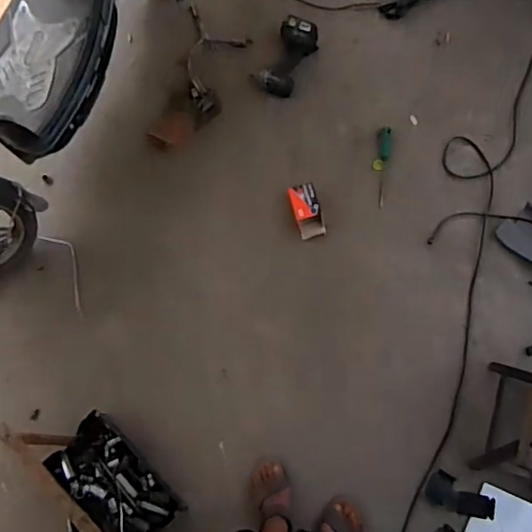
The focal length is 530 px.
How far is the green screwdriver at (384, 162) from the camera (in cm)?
156.5
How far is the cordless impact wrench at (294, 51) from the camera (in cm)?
158.6
